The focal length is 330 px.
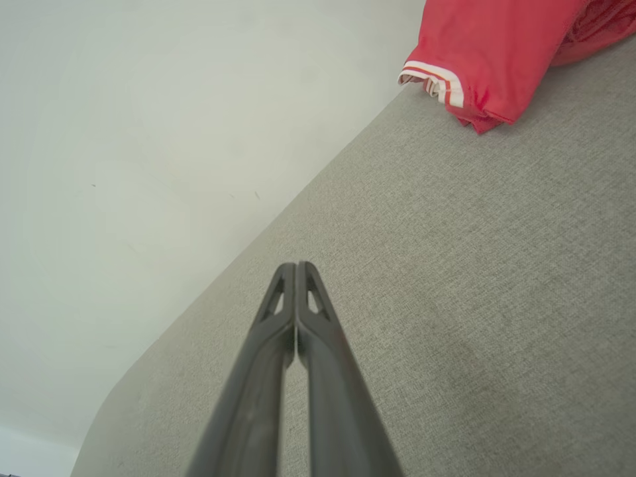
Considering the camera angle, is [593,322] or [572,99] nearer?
[593,322]

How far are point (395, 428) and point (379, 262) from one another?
11.6 cm

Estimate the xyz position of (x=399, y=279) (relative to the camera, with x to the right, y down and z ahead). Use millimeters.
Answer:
(57, 29, 234)

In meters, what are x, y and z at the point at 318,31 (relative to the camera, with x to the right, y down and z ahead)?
(0.001, -0.339, 0.527)

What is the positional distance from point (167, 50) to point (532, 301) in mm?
600

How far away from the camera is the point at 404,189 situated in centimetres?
29.1

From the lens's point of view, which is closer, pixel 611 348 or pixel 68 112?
pixel 611 348

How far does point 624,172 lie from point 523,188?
0.048 m

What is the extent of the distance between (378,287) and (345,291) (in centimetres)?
3.5

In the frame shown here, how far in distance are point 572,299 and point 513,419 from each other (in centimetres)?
6.2

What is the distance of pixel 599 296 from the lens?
14.8cm

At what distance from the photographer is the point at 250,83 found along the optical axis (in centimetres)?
55.4

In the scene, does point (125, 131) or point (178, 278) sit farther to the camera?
point (178, 278)

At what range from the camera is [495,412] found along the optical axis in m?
0.153

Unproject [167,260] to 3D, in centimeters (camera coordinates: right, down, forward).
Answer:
(-33.6, 5.0, 71.6)

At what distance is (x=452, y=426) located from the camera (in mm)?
162

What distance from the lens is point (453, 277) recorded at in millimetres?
204

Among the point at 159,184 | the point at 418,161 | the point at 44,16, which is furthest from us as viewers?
the point at 159,184

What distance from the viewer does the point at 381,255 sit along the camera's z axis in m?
0.261

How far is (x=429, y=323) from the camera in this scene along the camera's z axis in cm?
19.9

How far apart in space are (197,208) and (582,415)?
0.651 meters

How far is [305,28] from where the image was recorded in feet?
1.712

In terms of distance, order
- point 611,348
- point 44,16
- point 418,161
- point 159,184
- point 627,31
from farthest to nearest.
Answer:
point 159,184 > point 44,16 > point 418,161 > point 627,31 > point 611,348
